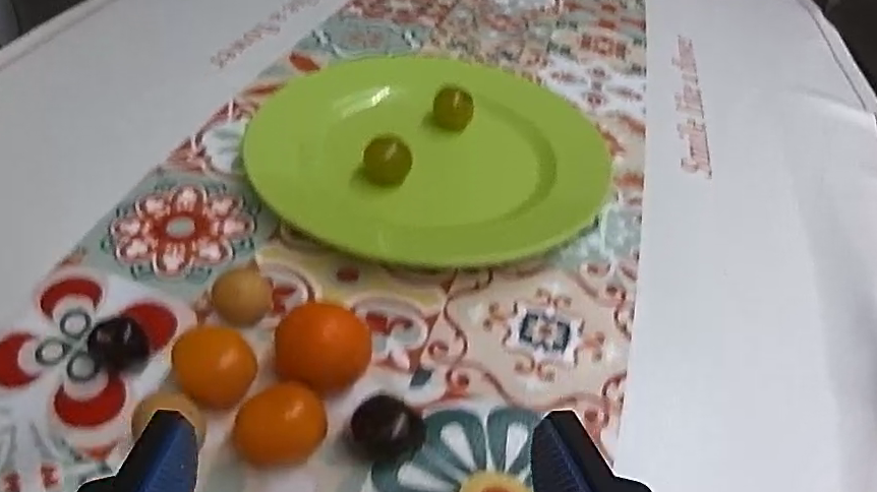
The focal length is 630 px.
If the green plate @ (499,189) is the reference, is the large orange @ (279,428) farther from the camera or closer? Closer.
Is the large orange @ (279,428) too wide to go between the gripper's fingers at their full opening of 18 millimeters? Yes.
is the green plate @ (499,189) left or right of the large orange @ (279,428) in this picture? Right.
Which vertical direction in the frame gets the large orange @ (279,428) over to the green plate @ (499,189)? Up.
